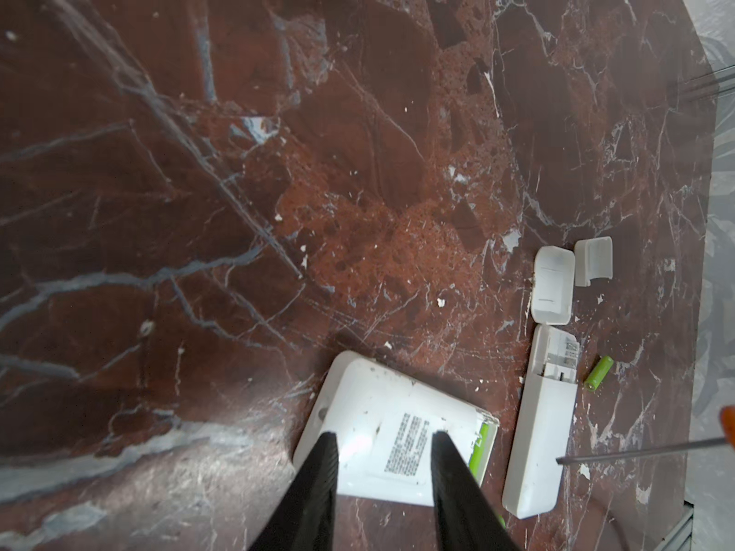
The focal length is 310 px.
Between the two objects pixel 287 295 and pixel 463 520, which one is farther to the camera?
pixel 287 295

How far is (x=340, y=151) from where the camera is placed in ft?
0.470

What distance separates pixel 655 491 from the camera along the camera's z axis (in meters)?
0.409

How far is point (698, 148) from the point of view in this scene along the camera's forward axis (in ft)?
1.513

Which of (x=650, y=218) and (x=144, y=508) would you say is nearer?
(x=144, y=508)

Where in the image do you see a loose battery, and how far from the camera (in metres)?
(598, 373), 0.281 metres

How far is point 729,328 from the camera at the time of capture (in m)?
0.505

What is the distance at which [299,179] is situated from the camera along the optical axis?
0.440ft

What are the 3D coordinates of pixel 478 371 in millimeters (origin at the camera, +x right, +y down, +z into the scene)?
(74, 59, 201)

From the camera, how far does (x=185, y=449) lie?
0.382ft

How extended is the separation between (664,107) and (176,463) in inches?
22.57

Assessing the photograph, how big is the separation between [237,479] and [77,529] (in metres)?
0.046

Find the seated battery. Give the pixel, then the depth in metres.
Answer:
(481, 446), 0.182 metres

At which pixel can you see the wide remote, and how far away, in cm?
(359, 405), 13.4 cm

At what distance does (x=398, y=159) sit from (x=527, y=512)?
9.37 inches

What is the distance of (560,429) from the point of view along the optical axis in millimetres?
225

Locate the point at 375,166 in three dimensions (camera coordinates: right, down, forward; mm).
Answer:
(4, -51, 153)

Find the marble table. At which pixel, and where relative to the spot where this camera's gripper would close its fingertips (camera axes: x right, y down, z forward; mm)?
(279,191), offset (-41, -83, 36)

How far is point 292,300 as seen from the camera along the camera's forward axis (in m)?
0.135

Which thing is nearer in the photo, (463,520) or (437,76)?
(463,520)

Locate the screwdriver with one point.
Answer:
(637, 451)

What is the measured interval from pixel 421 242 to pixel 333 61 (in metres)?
0.092

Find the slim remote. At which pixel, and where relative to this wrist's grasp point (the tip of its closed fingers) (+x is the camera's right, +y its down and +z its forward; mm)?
[539, 430], offset (117, 52, 118)
